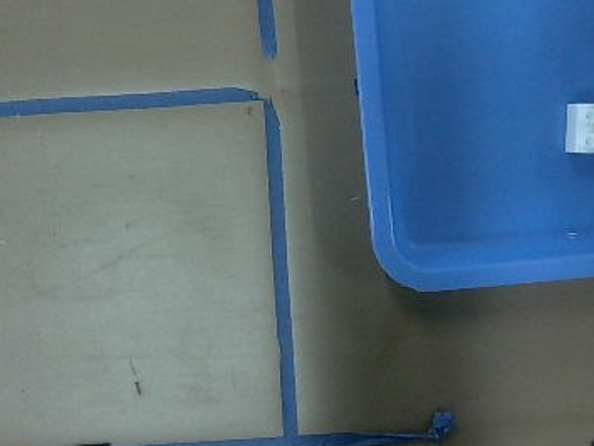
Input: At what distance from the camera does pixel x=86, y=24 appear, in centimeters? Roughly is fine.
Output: 51cm
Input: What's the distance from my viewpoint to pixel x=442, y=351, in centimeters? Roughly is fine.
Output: 54cm
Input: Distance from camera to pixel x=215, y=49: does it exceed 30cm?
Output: yes
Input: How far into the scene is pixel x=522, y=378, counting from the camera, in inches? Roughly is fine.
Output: 21in
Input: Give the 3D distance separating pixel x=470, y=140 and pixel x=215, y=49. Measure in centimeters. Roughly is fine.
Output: 18cm
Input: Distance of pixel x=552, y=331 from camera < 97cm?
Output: yes
